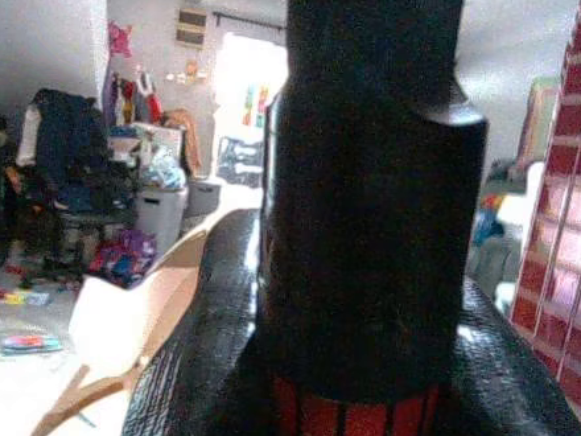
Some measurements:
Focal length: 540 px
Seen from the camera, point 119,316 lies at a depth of 1.028 m.
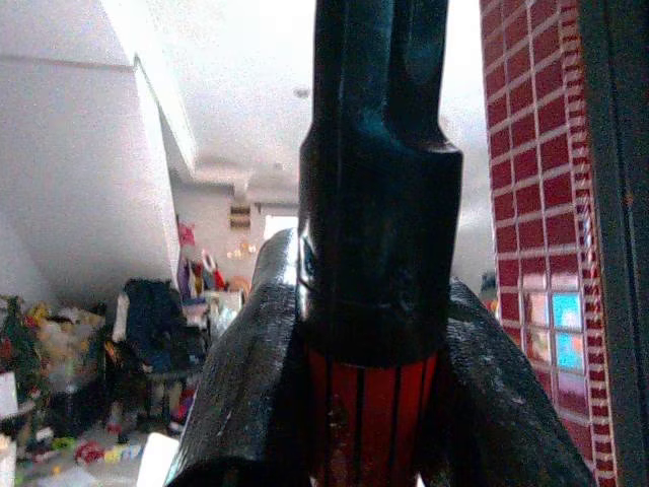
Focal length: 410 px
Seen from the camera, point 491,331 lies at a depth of 0.063 m.
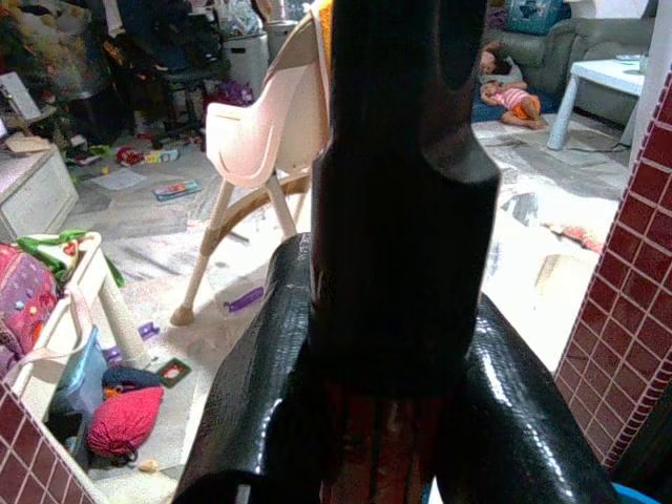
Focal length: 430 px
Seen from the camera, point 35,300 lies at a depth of 0.722 m.
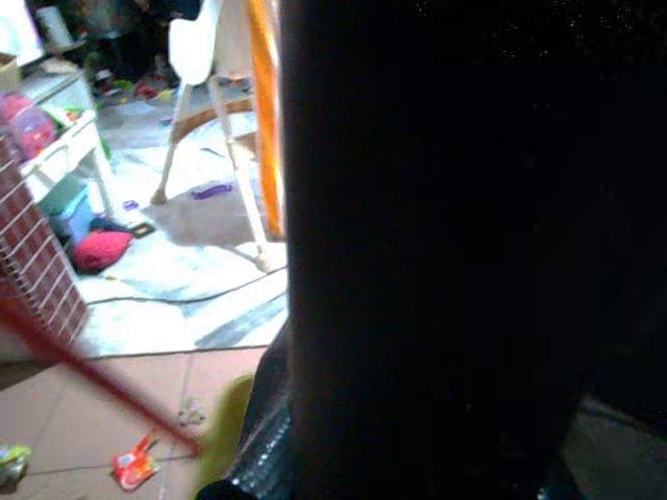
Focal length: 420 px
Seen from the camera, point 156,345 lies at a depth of 1.085 m.
